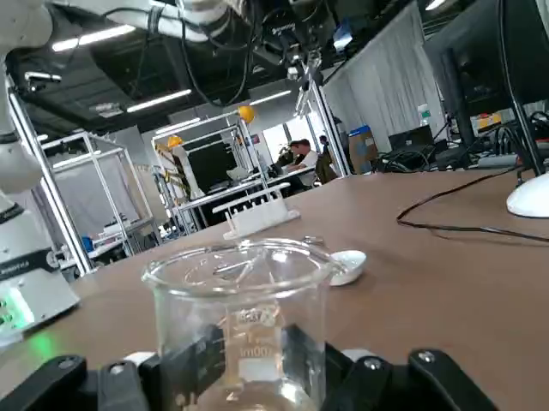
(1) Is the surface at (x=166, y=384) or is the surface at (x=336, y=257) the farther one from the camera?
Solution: Of the surface at (x=166, y=384) and the surface at (x=336, y=257), the camera is farther from the surface at (x=336, y=257).
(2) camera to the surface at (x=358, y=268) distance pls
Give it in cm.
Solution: The surface at (x=358, y=268) is at a depth of 37.1 cm.
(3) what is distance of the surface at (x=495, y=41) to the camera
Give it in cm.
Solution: In camera coordinates, the surface at (x=495, y=41) has a depth of 91.6 cm.
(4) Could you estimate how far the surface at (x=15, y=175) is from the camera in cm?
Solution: The distance from the camera to the surface at (x=15, y=175) is 70.5 cm.
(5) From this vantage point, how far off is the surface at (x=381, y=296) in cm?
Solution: The camera sees the surface at (x=381, y=296) at a depth of 32.9 cm.
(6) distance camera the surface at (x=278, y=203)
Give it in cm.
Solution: Relative to the camera, the surface at (x=278, y=203) sits at a depth of 94.0 cm.
